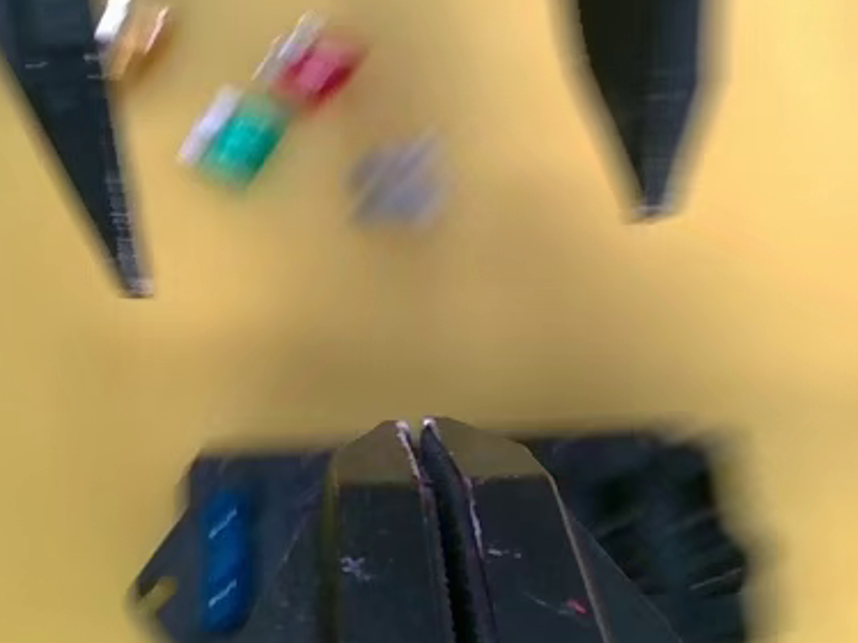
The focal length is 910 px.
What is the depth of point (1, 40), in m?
0.110
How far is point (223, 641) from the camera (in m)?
0.138
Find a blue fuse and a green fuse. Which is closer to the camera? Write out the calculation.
Blue fuse: at (228, 586), depth ≈ 14.1 cm
Green fuse: at (232, 143), depth ≈ 19.9 cm
Compare the depths: 14.1 < 19.9
Closer: blue fuse
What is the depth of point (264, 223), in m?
0.196
